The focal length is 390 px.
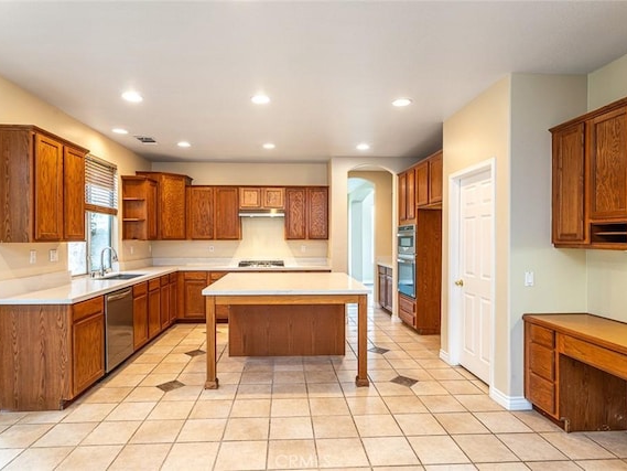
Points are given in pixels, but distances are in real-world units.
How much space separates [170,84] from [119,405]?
271cm

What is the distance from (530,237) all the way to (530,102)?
43.0 inches

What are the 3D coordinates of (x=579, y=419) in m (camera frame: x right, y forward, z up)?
(1.89, 2.80, -1.31)

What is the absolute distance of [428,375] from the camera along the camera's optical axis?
3857mm

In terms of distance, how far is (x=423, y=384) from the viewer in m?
3.63

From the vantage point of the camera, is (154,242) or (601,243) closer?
(601,243)

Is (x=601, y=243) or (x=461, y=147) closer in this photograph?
(x=601, y=243)

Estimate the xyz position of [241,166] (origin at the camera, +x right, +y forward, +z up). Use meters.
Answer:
(-1.25, 6.70, 1.21)

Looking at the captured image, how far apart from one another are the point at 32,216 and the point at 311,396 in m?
2.72

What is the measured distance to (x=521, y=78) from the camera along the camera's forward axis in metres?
3.15

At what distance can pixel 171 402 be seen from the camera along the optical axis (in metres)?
3.19

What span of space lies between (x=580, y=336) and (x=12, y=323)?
13.5 feet

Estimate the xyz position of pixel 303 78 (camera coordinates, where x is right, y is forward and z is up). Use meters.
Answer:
(-0.08, 3.17, 1.29)

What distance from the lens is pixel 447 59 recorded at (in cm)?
285

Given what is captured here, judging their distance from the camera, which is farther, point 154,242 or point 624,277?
point 154,242

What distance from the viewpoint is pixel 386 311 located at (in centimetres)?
700

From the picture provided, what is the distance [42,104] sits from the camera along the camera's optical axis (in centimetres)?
359

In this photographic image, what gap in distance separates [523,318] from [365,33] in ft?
8.05

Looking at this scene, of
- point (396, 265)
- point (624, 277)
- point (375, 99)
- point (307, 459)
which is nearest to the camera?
point (307, 459)

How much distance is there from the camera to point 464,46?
2.67m

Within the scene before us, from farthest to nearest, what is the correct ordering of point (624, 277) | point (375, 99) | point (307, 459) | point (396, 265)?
point (396, 265), point (375, 99), point (624, 277), point (307, 459)

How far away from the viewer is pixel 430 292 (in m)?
5.39

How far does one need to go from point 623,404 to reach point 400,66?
295cm
